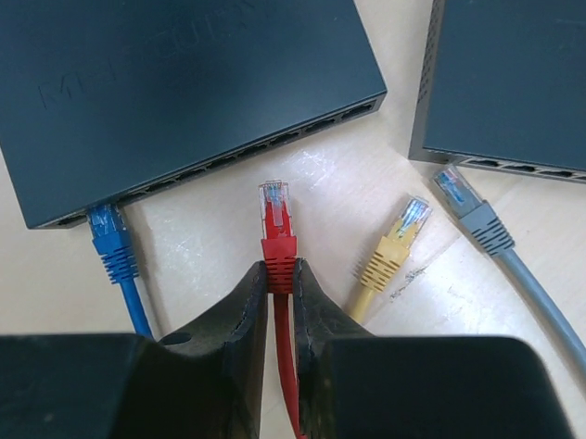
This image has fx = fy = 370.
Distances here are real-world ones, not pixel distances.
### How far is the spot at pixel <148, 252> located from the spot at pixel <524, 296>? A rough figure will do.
7 inches

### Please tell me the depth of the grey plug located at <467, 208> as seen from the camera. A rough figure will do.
6 inches

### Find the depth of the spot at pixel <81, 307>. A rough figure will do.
7 inches

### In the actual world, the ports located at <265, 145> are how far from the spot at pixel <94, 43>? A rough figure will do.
3 inches

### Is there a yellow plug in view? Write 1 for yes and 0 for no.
1

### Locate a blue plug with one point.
<109, 240>

